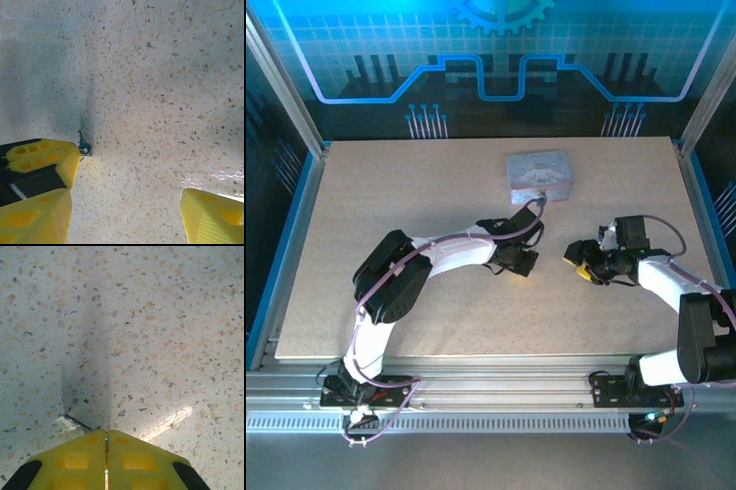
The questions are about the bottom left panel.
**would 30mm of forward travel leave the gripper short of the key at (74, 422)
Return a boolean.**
false

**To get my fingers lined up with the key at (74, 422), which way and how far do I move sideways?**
0.7in left

